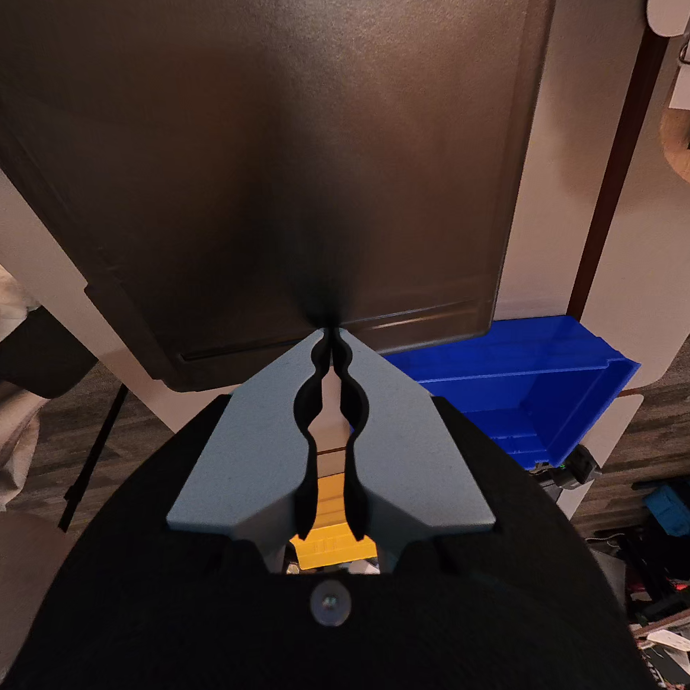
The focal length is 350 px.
- What distance is there between the cabinet @ column 275, row 133 and the spot at pixel column 35, row 117? I need it in inches.
= 2.5
- Compare the spot at pixel column 35, row 117 with the spot at pixel column 503, row 647: which one is closer to the camera?
= spot at pixel column 503, row 647
- What depth does the camera see the cabinet @ column 275, row 133 at? I need it in inches.
= 4.1
- Could you figure out which of the spot at pixel column 23, row 477 and the spot at pixel column 607, row 64 is farther away?
= spot at pixel column 23, row 477
- I'd like the distance from the camera to the spot at pixel column 650, row 474. I need it in inches.
= 99.8
